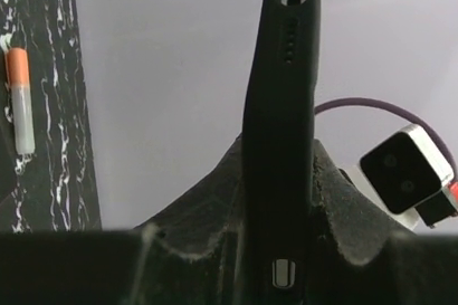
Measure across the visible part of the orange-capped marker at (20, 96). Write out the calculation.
Physical size: about 11.7 cm
Edge pixels: (15, 48), (27, 153)
Size in pixels = sqrt((27 - 15)^2 + (153 - 48)^2) = 106 px
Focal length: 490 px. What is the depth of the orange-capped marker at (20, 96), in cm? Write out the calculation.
Distance from the camera = focal length * physical size / size in pixels = 490 * 11.7 / 106 = 54.1 cm
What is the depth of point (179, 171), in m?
0.799
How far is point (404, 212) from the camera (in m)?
0.297
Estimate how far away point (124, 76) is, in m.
0.819
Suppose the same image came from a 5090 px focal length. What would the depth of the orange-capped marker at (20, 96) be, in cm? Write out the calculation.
Distance from the camera = focal length * physical size / size in pixels = 5090 * 11.7 / 106 = 561.8 cm
